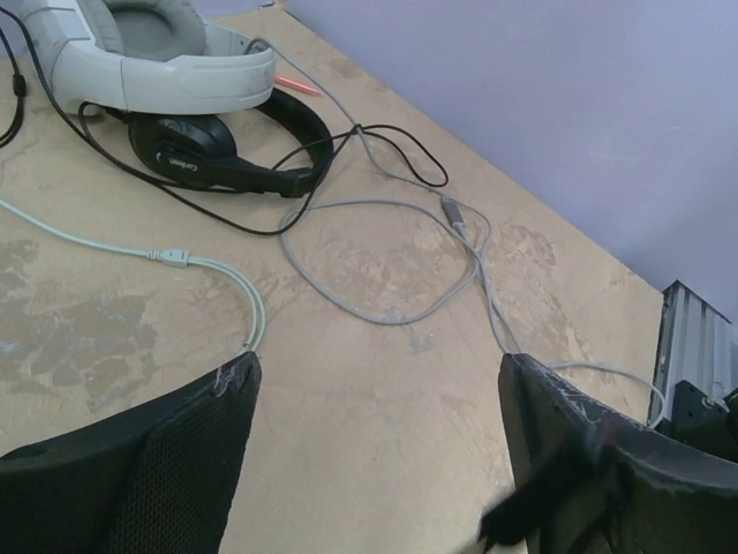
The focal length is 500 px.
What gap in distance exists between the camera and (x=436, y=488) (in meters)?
0.371

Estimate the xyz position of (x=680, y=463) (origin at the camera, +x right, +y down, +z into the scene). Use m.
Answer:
(0.050, 0.030, 0.074)

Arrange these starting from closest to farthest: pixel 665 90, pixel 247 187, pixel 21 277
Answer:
pixel 21 277, pixel 247 187, pixel 665 90

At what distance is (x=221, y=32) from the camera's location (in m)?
0.521

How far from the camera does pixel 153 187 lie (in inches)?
17.67

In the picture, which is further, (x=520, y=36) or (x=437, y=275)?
(x=520, y=36)

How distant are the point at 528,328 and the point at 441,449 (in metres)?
0.189

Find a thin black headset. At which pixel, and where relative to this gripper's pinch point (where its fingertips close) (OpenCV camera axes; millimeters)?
[220, 146], offset (-129, -135, 279)

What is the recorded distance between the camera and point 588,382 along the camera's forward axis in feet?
1.644

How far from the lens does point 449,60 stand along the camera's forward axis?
0.696 meters

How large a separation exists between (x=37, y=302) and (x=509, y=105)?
0.592m

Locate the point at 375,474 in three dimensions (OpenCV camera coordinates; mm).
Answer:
(5, 144, 360)

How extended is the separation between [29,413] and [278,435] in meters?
0.147

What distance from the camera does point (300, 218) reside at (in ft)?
1.613

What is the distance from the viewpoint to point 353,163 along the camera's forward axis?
1.899ft

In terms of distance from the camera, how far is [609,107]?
0.612 metres

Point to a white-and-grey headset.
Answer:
[151,57]

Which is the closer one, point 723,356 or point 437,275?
point 437,275

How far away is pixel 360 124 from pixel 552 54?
0.864 ft
